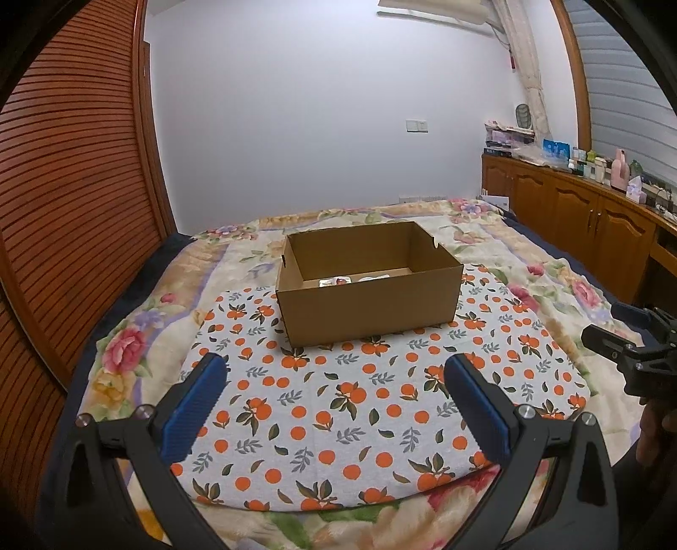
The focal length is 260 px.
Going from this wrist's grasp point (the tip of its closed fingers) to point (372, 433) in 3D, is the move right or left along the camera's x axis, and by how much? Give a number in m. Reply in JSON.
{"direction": "right", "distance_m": 0.048}

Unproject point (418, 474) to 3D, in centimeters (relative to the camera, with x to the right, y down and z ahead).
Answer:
(9.7, 22.9, 23.5)

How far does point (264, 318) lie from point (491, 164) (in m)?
2.06

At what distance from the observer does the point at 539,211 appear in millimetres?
1254

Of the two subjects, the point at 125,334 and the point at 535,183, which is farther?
the point at 535,183

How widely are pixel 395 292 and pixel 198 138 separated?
74.74 inches

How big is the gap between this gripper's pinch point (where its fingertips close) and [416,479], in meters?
0.24

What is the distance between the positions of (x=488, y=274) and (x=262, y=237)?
0.82 meters

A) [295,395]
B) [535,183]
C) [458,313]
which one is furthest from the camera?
[535,183]

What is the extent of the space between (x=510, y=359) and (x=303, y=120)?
182.6 centimetres

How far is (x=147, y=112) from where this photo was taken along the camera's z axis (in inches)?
48.26

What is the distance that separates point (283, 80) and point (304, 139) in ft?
1.62

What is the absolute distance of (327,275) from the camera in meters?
0.64

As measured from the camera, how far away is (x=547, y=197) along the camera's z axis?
1.15 metres

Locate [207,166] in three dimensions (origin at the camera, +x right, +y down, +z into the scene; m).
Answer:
(-0.957, -0.852, 1.638)

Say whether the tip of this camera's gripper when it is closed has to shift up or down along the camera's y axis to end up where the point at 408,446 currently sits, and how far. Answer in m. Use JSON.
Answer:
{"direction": "down", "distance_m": 0.175}

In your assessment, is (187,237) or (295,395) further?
(187,237)

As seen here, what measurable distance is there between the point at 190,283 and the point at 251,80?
1594 millimetres

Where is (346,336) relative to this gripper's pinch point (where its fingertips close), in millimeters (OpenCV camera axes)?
(18, 61, 314)

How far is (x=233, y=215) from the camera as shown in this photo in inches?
73.42

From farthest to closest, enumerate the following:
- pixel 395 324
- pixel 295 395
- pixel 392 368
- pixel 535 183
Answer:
pixel 535 183 → pixel 395 324 → pixel 392 368 → pixel 295 395

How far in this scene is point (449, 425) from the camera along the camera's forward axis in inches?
11.27

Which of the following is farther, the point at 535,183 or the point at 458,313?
the point at 535,183

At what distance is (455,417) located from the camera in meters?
0.29

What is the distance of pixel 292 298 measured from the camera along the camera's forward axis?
39.0cm

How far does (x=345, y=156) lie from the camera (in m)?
1.74

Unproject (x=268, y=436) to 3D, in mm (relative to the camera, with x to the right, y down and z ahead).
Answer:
(-91, 210, 298)
